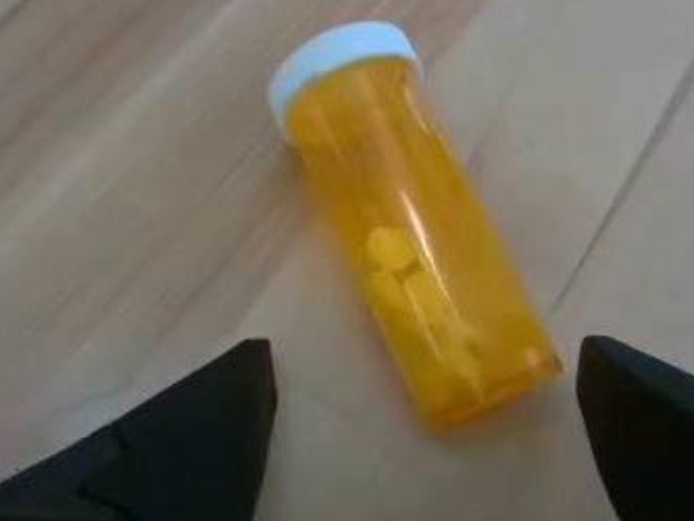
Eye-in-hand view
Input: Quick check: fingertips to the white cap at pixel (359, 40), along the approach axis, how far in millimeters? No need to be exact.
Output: 15 millimetres
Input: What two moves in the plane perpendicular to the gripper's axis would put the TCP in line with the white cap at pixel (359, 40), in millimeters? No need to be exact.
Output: left by 10 millimetres, then up by 50 millimetres
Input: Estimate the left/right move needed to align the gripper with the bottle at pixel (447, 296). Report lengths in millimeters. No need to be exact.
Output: right by 3 millimetres
